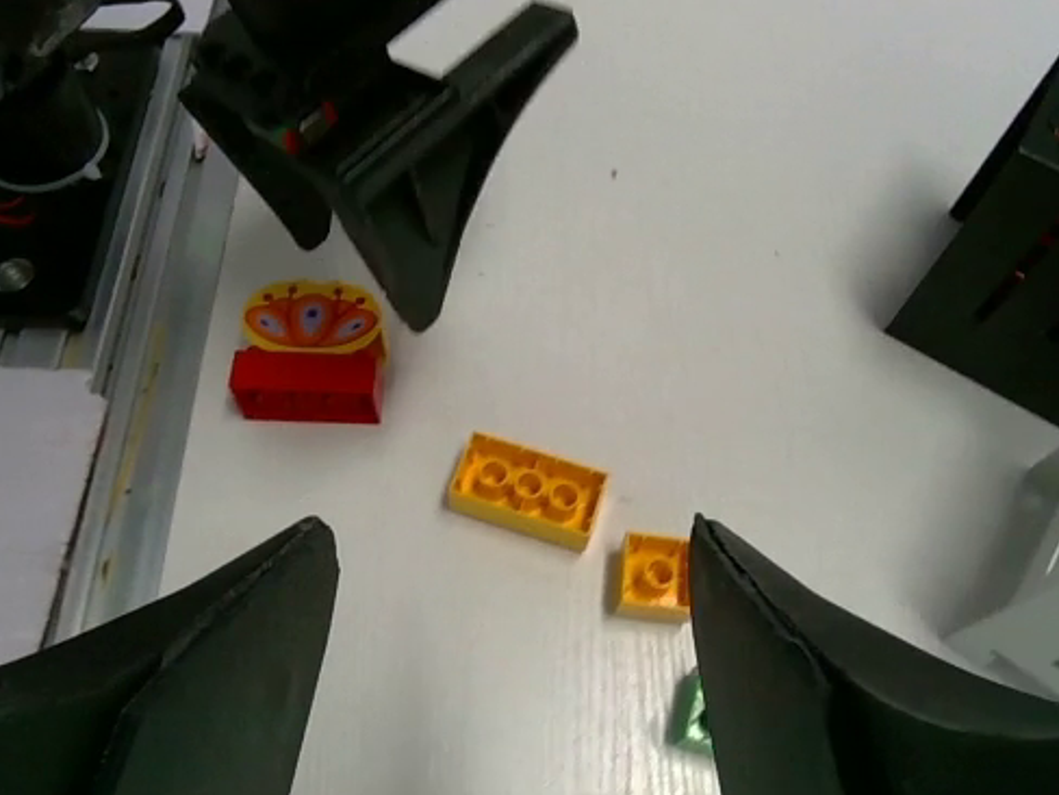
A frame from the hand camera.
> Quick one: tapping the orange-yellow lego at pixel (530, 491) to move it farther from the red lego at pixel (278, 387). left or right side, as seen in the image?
left
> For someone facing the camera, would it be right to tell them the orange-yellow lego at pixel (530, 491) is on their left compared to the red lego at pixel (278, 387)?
yes
